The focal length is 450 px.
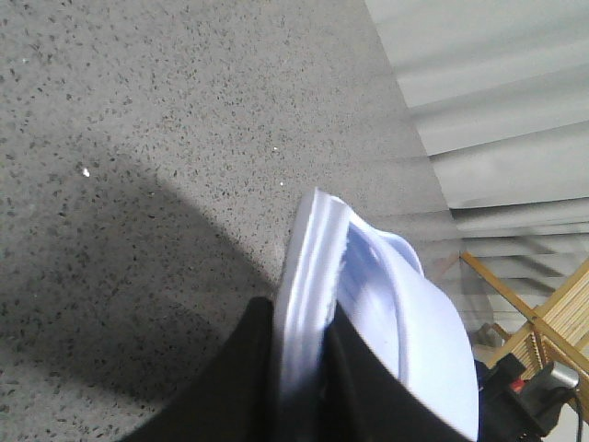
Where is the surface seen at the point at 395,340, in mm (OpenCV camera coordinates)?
(37, 50, 166)

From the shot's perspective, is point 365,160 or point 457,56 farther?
point 457,56

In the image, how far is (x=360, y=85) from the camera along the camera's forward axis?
52.9 centimetres

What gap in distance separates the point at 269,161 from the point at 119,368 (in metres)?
0.179

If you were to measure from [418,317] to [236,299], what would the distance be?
0.166m

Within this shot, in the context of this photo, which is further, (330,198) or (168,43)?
(168,43)

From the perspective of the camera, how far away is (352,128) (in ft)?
1.618

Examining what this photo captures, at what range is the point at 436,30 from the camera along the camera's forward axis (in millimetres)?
629

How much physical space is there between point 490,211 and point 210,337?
85.7 cm

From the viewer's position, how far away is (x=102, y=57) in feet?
0.709

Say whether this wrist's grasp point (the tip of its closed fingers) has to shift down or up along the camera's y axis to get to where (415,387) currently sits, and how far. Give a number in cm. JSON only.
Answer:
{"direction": "down", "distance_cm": 1.9}

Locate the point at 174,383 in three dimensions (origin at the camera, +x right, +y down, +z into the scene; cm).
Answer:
(-6.2, 9.3, 23.6)

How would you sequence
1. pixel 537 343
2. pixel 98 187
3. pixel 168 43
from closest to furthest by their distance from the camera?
pixel 98 187 → pixel 168 43 → pixel 537 343

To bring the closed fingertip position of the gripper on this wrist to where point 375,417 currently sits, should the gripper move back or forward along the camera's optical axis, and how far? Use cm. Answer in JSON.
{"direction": "back", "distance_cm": 4.9}

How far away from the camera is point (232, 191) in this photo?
0.966ft

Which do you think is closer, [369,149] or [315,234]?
[315,234]

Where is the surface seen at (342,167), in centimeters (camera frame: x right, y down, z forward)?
(4.9, -3.6, 46.0)

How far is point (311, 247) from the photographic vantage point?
10.4cm

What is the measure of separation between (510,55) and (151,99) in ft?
1.785

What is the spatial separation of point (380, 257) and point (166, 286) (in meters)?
0.131

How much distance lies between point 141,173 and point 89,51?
2.38 inches

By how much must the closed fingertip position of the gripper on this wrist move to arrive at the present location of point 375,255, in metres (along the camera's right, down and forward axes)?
(0.028, -0.015, 0.039)

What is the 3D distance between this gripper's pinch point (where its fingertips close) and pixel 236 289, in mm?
177

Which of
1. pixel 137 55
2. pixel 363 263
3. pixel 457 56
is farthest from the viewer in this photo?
pixel 457 56

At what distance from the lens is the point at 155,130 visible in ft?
0.791

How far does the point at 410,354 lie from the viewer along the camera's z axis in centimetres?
13.2

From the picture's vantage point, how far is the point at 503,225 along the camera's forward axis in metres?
0.988
